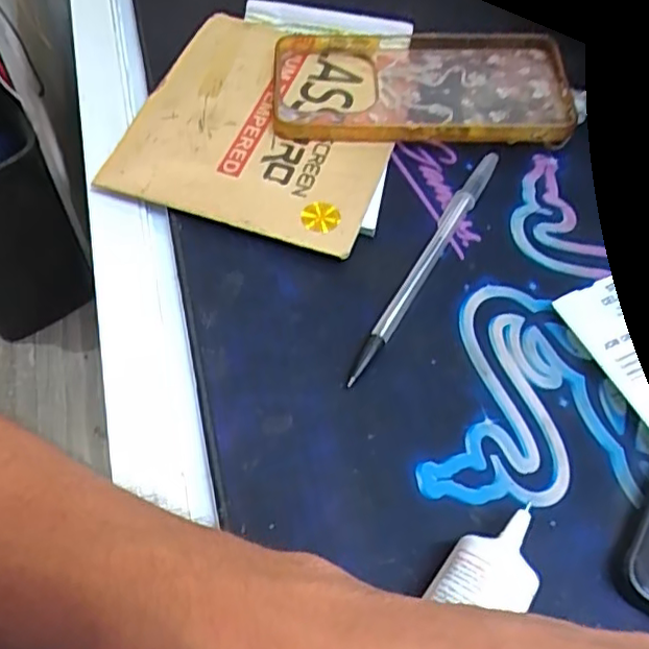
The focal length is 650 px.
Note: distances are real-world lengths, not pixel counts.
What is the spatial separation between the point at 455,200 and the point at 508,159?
47mm

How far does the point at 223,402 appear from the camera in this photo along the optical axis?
279mm

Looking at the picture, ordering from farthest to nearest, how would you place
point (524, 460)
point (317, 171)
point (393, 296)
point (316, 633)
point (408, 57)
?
point (408, 57), point (317, 171), point (393, 296), point (524, 460), point (316, 633)

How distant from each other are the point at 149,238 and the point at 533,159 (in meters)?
0.21

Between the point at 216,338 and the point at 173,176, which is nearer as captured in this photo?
the point at 216,338

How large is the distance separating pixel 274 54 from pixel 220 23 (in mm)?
45

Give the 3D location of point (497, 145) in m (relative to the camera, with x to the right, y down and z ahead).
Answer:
(0.095, -0.098, 0.358)

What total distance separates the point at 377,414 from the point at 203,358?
0.262ft

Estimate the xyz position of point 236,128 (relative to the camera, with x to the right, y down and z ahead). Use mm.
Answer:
(-48, -106, 354)

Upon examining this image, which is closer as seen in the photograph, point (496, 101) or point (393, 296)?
point (393, 296)

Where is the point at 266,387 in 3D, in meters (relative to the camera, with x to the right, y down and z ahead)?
(-0.025, 0.027, 0.283)

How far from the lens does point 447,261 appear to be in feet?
1.06

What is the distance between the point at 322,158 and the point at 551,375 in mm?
161

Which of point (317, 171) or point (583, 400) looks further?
point (317, 171)

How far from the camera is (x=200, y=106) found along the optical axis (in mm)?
363

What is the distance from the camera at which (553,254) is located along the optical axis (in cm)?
33.5

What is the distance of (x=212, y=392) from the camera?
0.28 metres

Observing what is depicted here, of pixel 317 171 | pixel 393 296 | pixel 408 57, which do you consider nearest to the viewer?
pixel 393 296

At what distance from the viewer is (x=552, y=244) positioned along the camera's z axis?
0.34 metres

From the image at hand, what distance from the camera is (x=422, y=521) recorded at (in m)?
0.26

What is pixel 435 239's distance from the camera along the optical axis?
0.33m

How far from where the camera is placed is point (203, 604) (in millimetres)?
162

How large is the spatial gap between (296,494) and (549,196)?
0.695 ft
